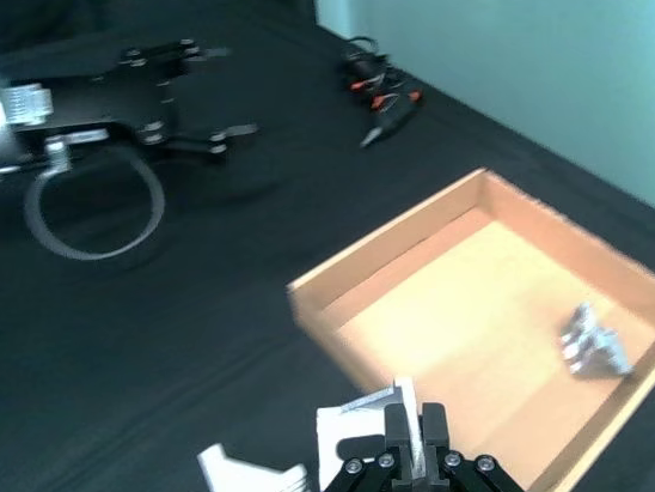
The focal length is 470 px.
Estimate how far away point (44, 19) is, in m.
0.703
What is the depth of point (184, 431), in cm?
28.8
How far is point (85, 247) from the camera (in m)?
0.385
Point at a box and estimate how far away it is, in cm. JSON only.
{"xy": [457, 297], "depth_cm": 36.3}
